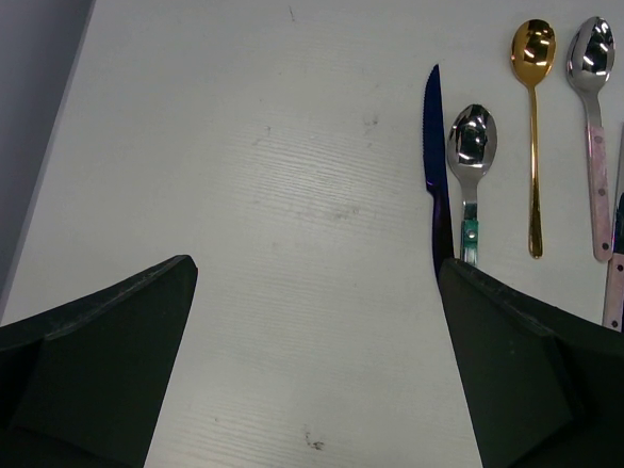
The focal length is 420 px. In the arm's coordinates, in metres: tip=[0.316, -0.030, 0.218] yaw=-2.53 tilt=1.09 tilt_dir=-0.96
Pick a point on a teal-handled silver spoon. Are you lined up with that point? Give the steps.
Teal-handled silver spoon: pixel (472, 142)
Where the gripper would land if it went straight down: (326, 288)
Error right in the image ≈ 0.120 m
Error up in the image ≈ 0.117 m
Image right, in the arm's axes = (cos(yaw), sin(yaw)) = (cos(-2.53), sin(-2.53)) = (-0.819, -0.574)
Image up, in the arm's axes = (-sin(yaw), cos(yaw)) = (0.574, -0.819)
Move = error right · image right + error up · image up = 0.120 · (-0.819, -0.574) + 0.117 · (0.574, -0.819) = (-0.031, -0.165) m
New position = tip + move = (0.316, -0.030) + (-0.031, -0.165) = (0.285, -0.195) m
Distance to move = √((-0.031)² + (-0.165)²) = 0.168 m
Lined up (within 0.02 m)? 0.168 ≥ 0.02, so no
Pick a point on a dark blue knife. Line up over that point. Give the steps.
Dark blue knife: pixel (432, 122)
Where the gripper would land if it went straight down: (326, 288)
Error right in the image ≈ 0.093 m
Error up in the image ≈ 0.143 m
Image right, in the arm's axes = (cos(yaw), sin(yaw)) = (cos(-2.53), sin(-2.53)) = (-0.819, -0.574)
Image up, in the arm's axes = (-sin(yaw), cos(yaw)) = (0.574, -0.819)
Move = error right · image right + error up · image up = 0.093 · (-0.819, -0.574) + 0.143 · (0.574, -0.819) = (0.006, -0.170) m
New position = tip + move = (0.316, -0.030) + (0.006, -0.170) = (0.322, -0.200) m
Distance to move = √(0.006² + (-0.170)²) = 0.170 m
Lined up before moving (within 0.02 m)? 0.170 ≥ 0.02, so no
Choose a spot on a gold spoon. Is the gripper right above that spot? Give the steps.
Gold spoon: pixel (534, 44)
Where the gripper would land if it went straight down: (326, 288)
Error right in the image ≈ 0.179 m
Error up in the image ≈ 0.207 m
Image right, in the arm's axes = (cos(yaw), sin(yaw)) = (cos(-2.53), sin(-2.53)) = (-0.819, -0.574)
Image up, in the arm's axes = (-sin(yaw), cos(yaw)) = (0.574, -0.819)
Move = error right · image right + error up · image up = 0.179 · (-0.819, -0.574) + 0.207 · (0.574, -0.819) = (-0.028, -0.272) m
New position = tip + move = (0.316, -0.030) + (-0.028, -0.272) = (0.288, -0.302) m
Distance to move = √((-0.028)² + (-0.272)²) = 0.273 m
Lined up (within 0.02 m)? 0.273 ≥ 0.02, so no
